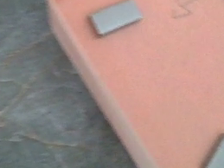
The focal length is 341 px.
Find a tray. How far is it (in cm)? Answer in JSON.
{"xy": [63, 22], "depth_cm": 13.2}
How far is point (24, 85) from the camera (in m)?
0.16
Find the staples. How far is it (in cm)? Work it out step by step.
Pixel: (116, 16)
Edge pixels: (111, 5), (120, 28)
Apparent size = √((120 − 111)² + (28 − 5)²) = 25 px
Physical size ≈ 1.3 cm
Depth = focal length × physical size / apparent size = 341 × 1.3 / 25 = 17.7 cm
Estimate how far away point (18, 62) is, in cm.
16.4
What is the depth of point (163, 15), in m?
0.19
